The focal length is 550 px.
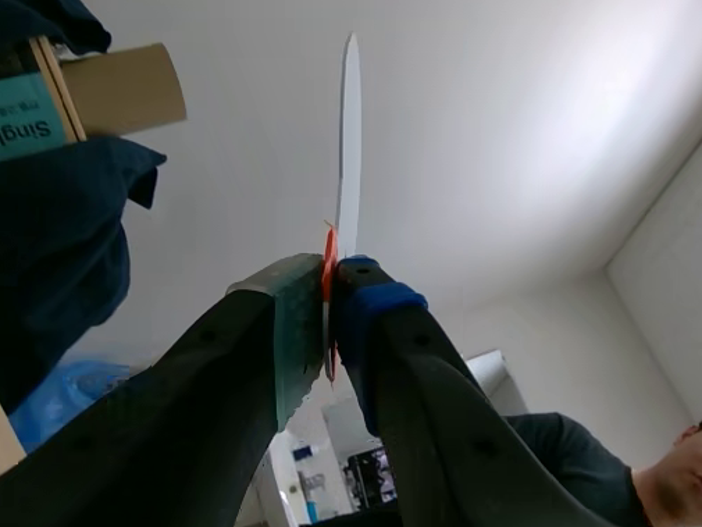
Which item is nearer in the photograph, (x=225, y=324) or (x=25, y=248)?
(x=225, y=324)

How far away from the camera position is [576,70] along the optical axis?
1303 mm

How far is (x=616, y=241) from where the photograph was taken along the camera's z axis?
229.4 centimetres

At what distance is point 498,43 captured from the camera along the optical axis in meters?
1.173

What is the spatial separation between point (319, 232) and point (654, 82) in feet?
3.349

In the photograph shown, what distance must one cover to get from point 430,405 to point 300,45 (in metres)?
1.079

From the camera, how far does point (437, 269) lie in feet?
6.731

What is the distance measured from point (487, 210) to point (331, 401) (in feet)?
4.062

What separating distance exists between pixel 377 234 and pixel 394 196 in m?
0.188

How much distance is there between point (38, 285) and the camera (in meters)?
0.533

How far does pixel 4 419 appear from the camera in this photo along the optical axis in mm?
453

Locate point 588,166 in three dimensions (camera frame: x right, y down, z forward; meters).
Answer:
(0.764, -0.313, 1.699)

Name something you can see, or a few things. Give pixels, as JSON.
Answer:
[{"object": "paddle", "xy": [349, 139]}, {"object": "person", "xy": [583, 467]}]

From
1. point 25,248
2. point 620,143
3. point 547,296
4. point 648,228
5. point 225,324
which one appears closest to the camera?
point 225,324

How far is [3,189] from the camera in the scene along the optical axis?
0.473 m

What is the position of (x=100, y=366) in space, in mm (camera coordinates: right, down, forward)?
(-834, 344, 1858)

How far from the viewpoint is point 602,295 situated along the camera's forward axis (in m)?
2.543

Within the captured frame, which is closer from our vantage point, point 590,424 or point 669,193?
point 669,193
